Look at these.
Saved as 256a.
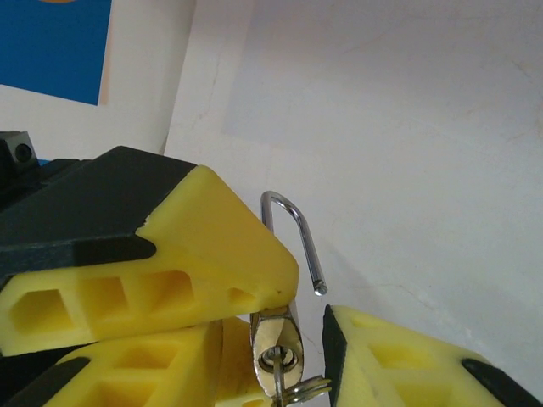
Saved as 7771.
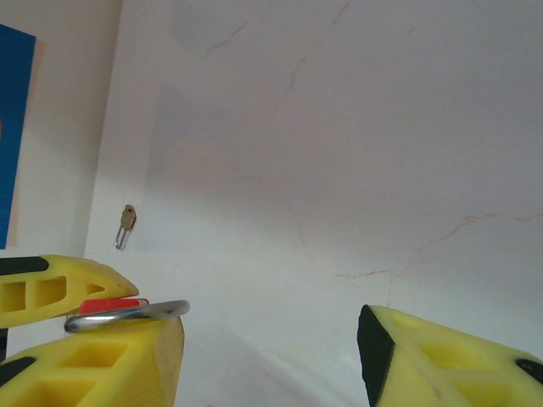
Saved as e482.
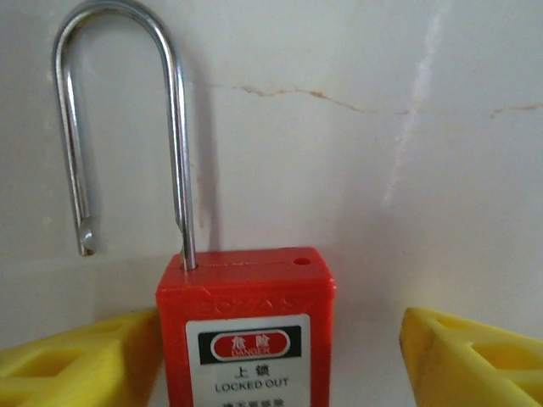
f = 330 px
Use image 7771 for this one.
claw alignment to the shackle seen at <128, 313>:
left by 3 cm and up by 1 cm
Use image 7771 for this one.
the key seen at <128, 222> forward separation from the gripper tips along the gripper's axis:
35 cm
